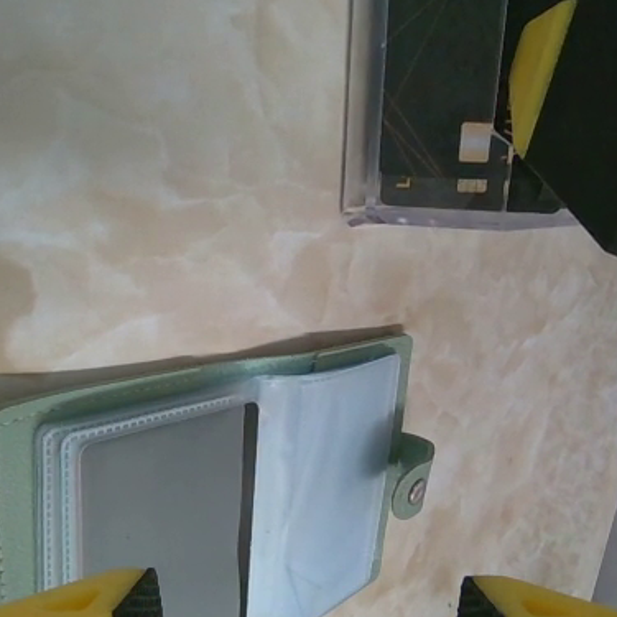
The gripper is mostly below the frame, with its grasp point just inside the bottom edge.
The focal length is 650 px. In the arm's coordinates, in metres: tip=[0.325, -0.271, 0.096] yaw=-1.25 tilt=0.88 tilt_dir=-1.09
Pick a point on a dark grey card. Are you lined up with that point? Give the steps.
Dark grey card: pixel (160, 543)
Where the gripper would land, going straight down: (59, 460)
Error right in the picture ≈ 0.022 m
Error up in the picture ≈ -0.031 m
Picture right, in the arm's axes = (cos(yaw), sin(yaw)) = (cos(-1.25), sin(-1.25)) = (0.315, -0.949)
Picture up, in the arm's axes = (-sin(yaw), cos(yaw)) = (0.949, 0.315)
Move = error right × picture right + error up × picture up = 0.022 × (0.315, -0.949) + (-0.031) × (0.949, 0.315) = (-0.022, -0.031) m
Goal = tip + move = (0.325, -0.271) + (-0.022, -0.031) = (0.303, -0.302) m
Distance to move = √((-0.022)² + (-0.031)²) = 0.038 m
Lined up (within 0.02 m)? 0.038 ≥ 0.02, so no
